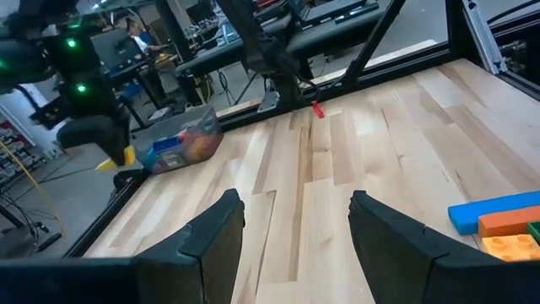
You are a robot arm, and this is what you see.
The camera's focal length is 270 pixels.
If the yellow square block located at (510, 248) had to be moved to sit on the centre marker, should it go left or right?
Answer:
left
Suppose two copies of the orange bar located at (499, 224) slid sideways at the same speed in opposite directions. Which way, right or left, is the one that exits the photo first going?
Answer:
right
